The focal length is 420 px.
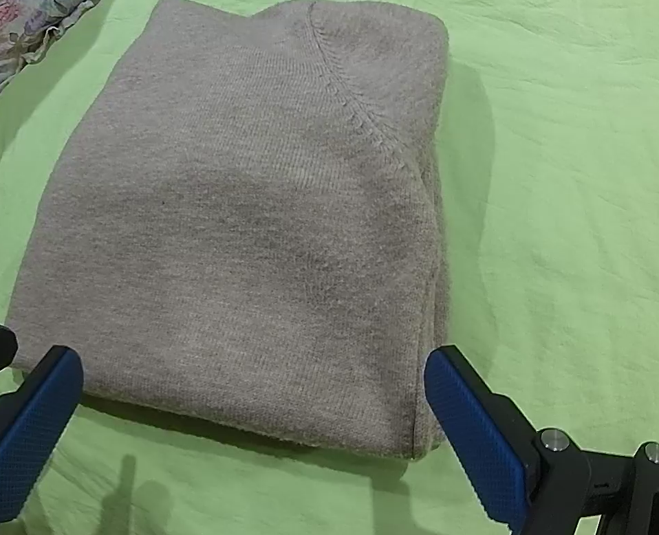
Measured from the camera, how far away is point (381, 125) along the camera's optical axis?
186 mm

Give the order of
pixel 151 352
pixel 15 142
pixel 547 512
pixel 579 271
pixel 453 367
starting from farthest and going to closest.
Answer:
1. pixel 15 142
2. pixel 579 271
3. pixel 151 352
4. pixel 453 367
5. pixel 547 512

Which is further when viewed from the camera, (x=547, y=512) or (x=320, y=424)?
(x=320, y=424)

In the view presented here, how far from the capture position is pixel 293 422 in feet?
0.502

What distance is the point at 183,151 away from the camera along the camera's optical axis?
194mm

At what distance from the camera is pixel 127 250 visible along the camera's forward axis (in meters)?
0.192

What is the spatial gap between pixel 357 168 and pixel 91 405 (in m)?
0.182

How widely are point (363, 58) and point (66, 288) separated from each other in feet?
0.688

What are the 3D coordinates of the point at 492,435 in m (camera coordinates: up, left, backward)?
(-0.036, -0.036, -0.082)

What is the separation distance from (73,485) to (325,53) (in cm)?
28.1

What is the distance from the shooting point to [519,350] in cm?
18.1

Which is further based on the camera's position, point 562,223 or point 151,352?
point 562,223

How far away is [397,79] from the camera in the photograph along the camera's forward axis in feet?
0.674

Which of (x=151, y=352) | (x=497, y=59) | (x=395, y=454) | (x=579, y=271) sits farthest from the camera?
(x=497, y=59)

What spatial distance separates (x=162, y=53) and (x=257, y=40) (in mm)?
68

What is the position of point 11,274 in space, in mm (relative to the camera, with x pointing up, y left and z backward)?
(-10, 230, -248)

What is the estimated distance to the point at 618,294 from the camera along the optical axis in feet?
0.596

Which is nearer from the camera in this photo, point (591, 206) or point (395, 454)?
point (395, 454)

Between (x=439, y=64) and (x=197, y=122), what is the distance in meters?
0.136

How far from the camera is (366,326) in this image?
168 millimetres

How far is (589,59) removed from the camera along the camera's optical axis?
0.252 meters

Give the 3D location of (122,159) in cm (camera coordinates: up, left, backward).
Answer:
(5.6, 10.8, -20.0)

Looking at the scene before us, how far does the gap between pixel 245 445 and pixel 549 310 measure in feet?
0.507
